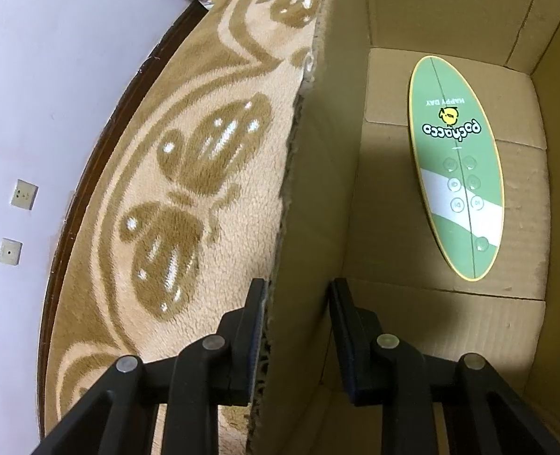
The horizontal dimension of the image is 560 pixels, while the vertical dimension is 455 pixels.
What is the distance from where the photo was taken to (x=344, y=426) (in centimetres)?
14.1

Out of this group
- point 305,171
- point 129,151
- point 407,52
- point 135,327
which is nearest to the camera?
point 305,171

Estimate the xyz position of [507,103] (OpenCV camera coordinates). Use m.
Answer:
(0.158, -0.085, 0.141)

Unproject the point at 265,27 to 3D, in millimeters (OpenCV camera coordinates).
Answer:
(-18, -205, 246)

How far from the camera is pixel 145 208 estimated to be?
0.793ft

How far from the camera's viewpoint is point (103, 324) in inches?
9.25

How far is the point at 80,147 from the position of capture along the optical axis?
0.830 m

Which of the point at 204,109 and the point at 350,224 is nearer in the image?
the point at 350,224

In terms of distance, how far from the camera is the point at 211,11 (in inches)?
11.96

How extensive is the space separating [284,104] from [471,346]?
0.698 feet

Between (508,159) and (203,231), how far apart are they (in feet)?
0.725

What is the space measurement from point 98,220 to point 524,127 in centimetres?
39.0

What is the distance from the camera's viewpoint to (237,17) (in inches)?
10.68

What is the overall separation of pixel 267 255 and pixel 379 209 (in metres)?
0.077

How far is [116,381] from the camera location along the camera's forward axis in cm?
6.0

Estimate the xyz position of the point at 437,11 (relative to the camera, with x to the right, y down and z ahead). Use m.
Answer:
(0.098, -0.137, 0.125)

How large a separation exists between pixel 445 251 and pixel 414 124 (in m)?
0.079

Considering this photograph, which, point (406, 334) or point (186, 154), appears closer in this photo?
point (406, 334)

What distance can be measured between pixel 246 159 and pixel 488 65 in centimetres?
20.3

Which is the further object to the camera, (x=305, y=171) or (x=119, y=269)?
(x=119, y=269)

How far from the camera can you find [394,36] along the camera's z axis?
16.1 cm

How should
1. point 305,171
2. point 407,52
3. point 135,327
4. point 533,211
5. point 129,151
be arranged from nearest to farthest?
point 305,171
point 533,211
point 407,52
point 135,327
point 129,151

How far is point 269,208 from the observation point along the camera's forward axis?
7.72 inches
